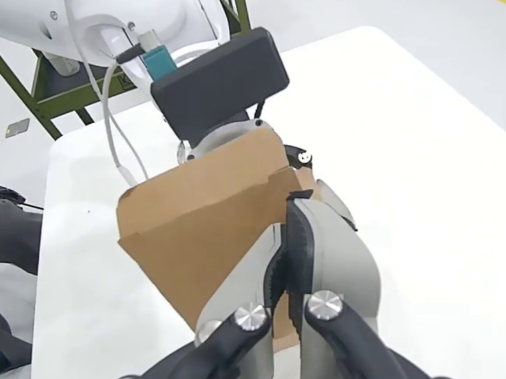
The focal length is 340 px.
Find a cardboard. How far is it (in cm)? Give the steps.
Location: (187, 225)
Edge pixels: (145, 274), (283, 145)
Apparent size = √((283 - 145)² + (274 - 145)²) = 189 px
Actual size ≈ 8.4 cm
Depth = focal length × actual size / apparent size = 340 × 8.4 / 189 = 15.1 cm
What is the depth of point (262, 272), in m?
0.101
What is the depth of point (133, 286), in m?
0.373
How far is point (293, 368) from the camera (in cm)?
29.9
